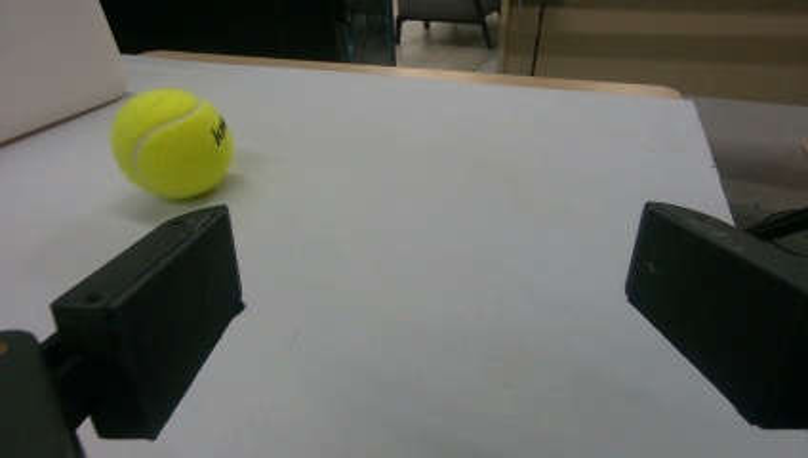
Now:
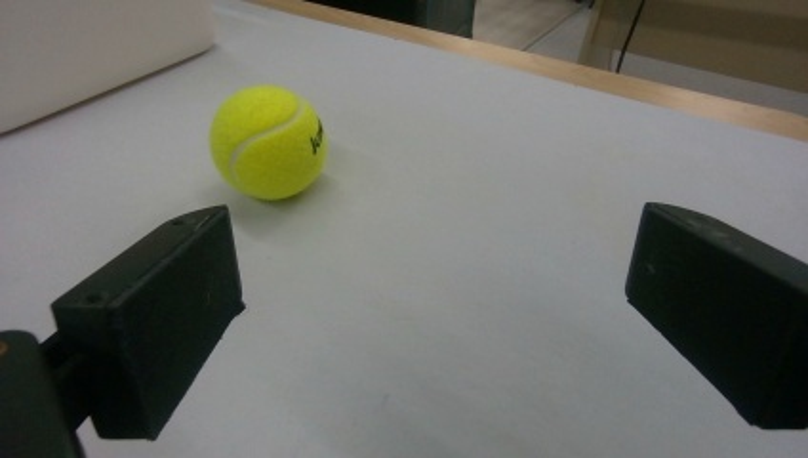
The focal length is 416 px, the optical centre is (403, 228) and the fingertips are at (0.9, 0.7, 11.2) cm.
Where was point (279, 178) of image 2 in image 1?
[184, 168]
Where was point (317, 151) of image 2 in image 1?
[220, 143]
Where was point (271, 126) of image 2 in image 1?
[170, 119]
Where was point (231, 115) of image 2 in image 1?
[128, 114]
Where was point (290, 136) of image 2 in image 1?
[190, 127]
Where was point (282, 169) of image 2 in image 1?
[185, 158]
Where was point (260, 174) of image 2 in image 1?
[164, 166]
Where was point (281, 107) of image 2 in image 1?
[178, 102]
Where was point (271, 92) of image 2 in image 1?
[169, 91]
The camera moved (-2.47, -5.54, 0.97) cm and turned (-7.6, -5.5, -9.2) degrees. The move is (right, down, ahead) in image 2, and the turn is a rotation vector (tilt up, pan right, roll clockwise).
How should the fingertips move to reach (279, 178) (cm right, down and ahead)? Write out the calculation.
Match in image 1: (184, 168)
Lens distortion: small
Without the rotation = (184, 168) rotated by (7.6, 5.5, 9.2) degrees = (243, 83)
Parallax in y = 83 - 178 = -95 px
Pixels from centre = 83 - 228 = -145 px
Depth = (focal length * move down - pixels from centre * move ahead) / parallax = (416 * (-5.54) - (-145) * 0.97) / (-95) = (-2304.64 - (-140.65)) / (-95) = -2163.99 / (-95) = 22.8 cm
Right of the camera = (x - centre x) * depth / focal length = (279 - 403) * 22.8 / 416 = -6.8 cm
Down from the camera = (y - centre y) * depth / focal length = (178 - 228) * 22.8 / 416 = -2.7 cm
Offset = (right, down, depth) - fingertips = (-6.8, -2.7, 22.8) - (0.9, 0.7, 11.2) = (-7.7, -3.4, 11.6) cm
Between the fingers? no
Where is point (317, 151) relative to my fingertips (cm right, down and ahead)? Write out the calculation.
Match in image 1: (220, 143)
Lens distortion: small
Without the rotation = (220, 143) rotated by (7.6, 5.5, 9.2) degrees = (280, 62)
Parallax in y = 62 - 151 = -89 px
Pixels from centre = 62 - 228 = -166 px
Depth = (focal length * move down - pixels from centre * move ahead) / parallax = (416 * (-5.54) - (-166) * 0.97) / (-89) = (-2304.64 - (-161.02)) / (-89) = -2143.62 / (-89) = 24.1 cm
Right of the camera = (x - centre x) * depth / focal length = (317 - 403) * 24.1 / 416 = -5.0 cm
Down from the camera = (y - centre y) * depth / focal length = (151 - 228) * 24.1 / 416 = -4.5 cm
Offset = (right, down, depth) - fingertips = (-5.0, -4.5, 24.1) - (0.9, 0.7, 11.2) = (-5.9, -5.2, 12.9) cm
Between the fingers? no
